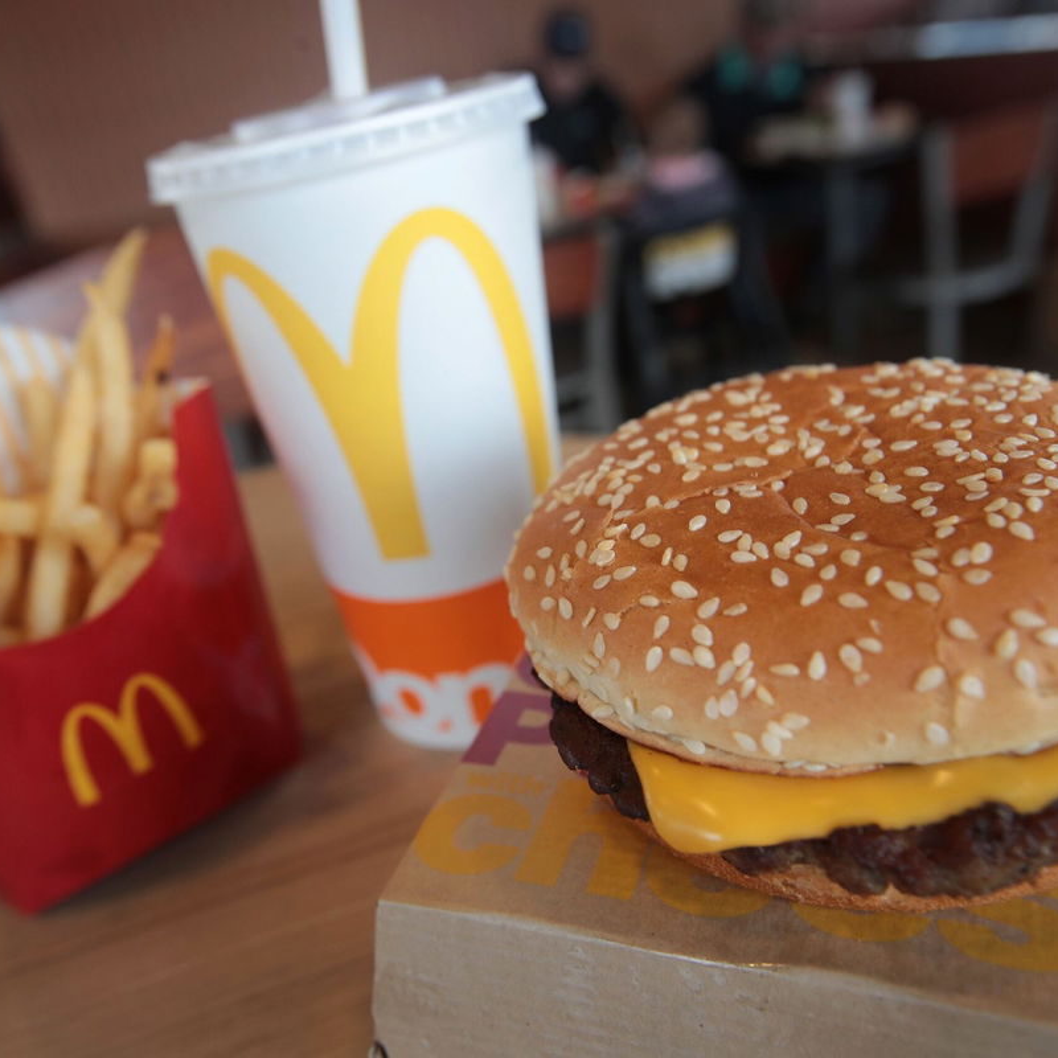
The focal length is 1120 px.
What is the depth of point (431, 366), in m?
0.234
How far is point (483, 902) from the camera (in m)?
0.189
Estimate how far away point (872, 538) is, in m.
0.176
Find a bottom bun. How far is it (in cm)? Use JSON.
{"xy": [895, 899], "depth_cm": 17.9}
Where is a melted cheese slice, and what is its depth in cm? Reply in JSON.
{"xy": [962, 786], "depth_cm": 16.4}
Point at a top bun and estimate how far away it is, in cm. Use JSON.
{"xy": [881, 570], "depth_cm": 17.0}
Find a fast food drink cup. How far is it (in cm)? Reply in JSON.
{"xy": [393, 360], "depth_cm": 23.1}
